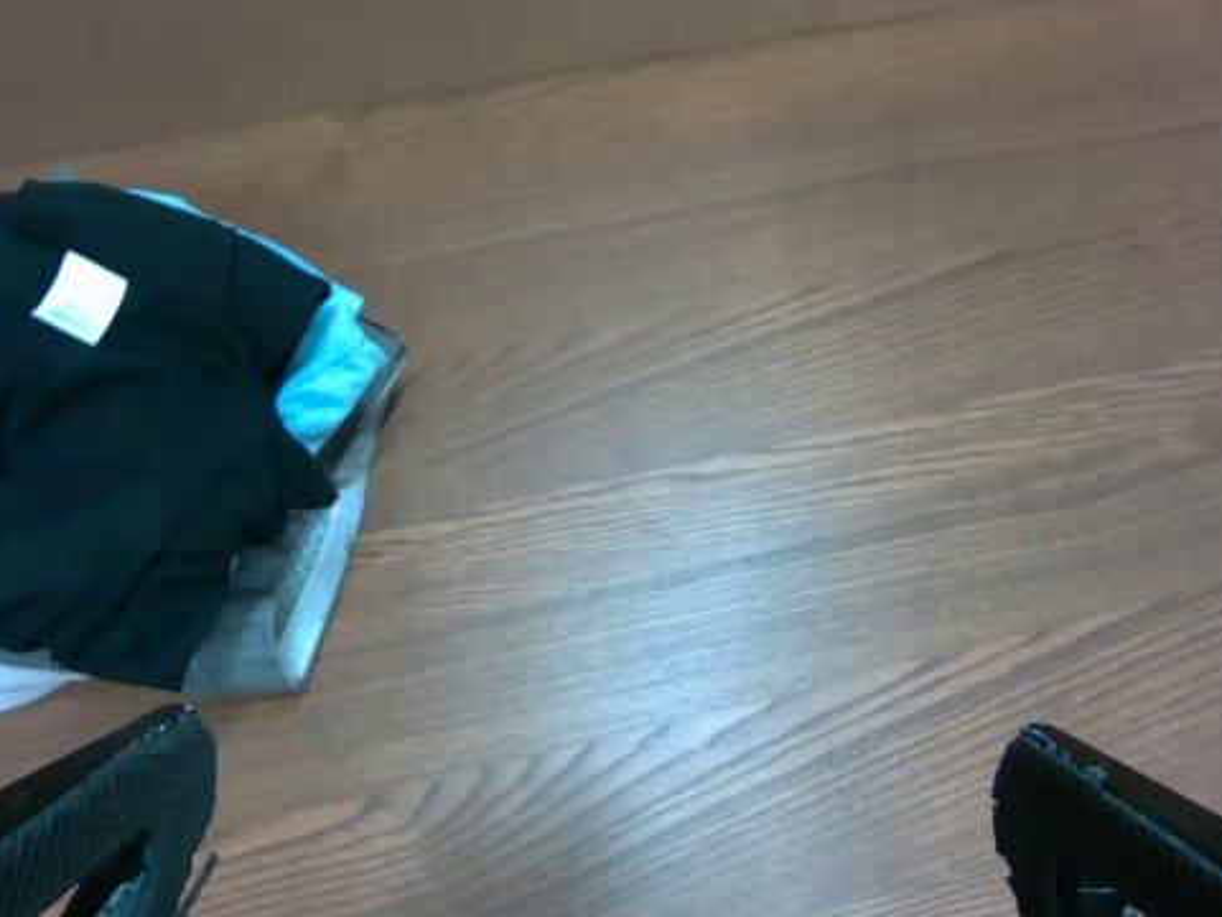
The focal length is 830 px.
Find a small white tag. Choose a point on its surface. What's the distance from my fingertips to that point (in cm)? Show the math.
Where the fingertips would meet: pixel (604, 754), depth ≈ 9.5 cm
Small white tag: pixel (80, 304), depth ≈ 35.5 cm
Ahead = object depth - fingertip depth = 35.5 - 9.5 = 26.0 cm
Right of the fingertips ≈ -23.0 cm
Down from the fingertips ≈ -10.2 cm
Total distance = sqrt(ahead^2 + right^2 + down^2) = sqrt(26.0^2 + (-23.0)^2 + (-10.2)^2) = 36.2 cm
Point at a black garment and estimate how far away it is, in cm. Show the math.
Pixel: (39, 485)
Edge pixels: (39, 647), (110, 189)
Span in pixels = sqrt((110 - 39)^2 + (647 - 189)^2) = 463 px
Actual span ≈ 20.7 cm
Distance from the camera = focal length * actual span / span in pixels = 830 * 20.7 / 463 = 37.1 cm
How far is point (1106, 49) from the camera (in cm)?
73.4
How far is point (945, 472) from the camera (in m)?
0.576
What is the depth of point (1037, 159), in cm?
68.5
